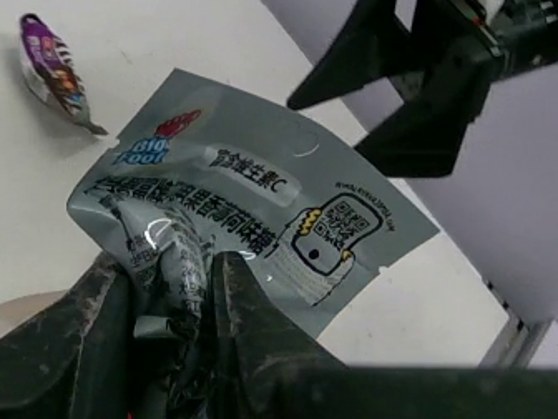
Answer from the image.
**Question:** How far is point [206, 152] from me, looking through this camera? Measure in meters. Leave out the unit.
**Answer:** 0.149

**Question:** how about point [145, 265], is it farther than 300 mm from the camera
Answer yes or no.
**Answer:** no

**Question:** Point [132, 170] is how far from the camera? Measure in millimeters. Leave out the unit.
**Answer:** 145

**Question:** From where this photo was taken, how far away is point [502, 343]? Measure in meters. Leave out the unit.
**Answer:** 0.801

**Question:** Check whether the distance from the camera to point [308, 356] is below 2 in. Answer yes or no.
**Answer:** no

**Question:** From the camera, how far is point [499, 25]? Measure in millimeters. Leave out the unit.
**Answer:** 401

